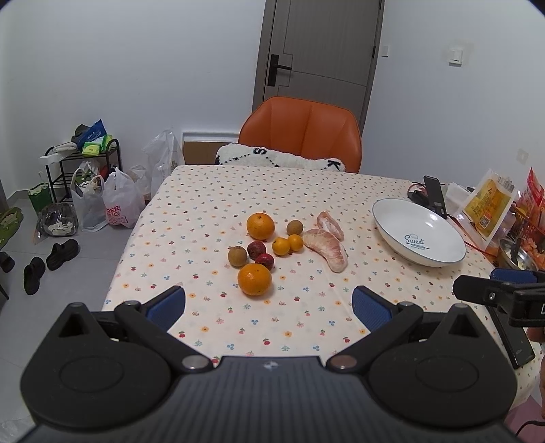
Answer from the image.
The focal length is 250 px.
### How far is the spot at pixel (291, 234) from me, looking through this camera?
About 0.40 m

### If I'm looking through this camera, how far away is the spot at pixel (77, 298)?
About 1.00 m

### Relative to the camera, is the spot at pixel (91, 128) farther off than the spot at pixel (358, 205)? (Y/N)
Y

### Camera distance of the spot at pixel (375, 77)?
About 1.56 m

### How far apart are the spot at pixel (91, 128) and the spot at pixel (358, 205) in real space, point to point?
About 1.81 m

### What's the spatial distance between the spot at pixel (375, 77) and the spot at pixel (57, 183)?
About 2.68 m

